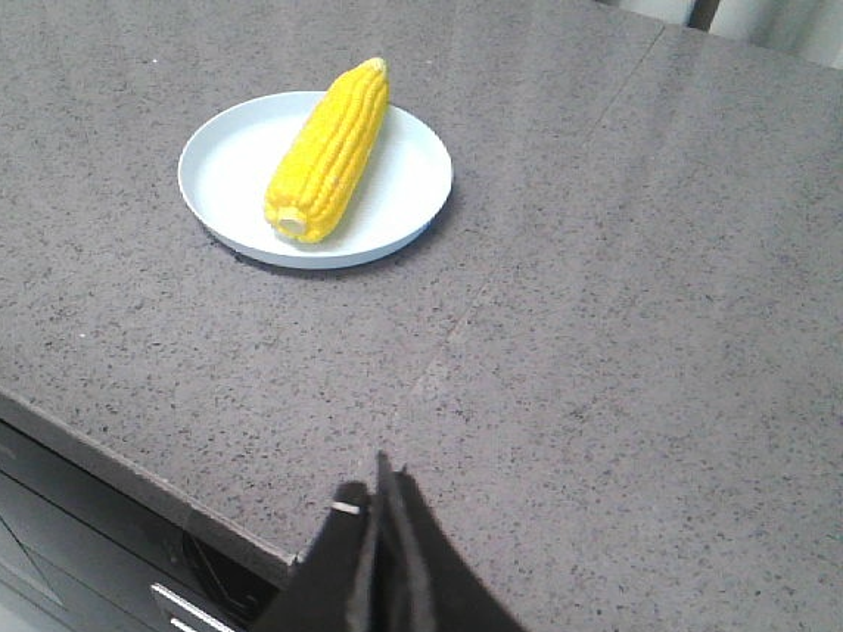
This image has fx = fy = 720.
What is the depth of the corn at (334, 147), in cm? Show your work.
Physical span ≈ 4.9 cm
Edges: (300, 131), (368, 164)
Apparent span = √((368 − 300)² + (164 − 131)²) = 76 px
Depth = focal length × physical span ÷ apparent span = 720 × 4.9 ÷ 76 = 46.4 cm
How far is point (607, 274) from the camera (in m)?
0.461
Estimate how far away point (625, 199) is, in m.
0.511
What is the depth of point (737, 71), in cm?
63.6
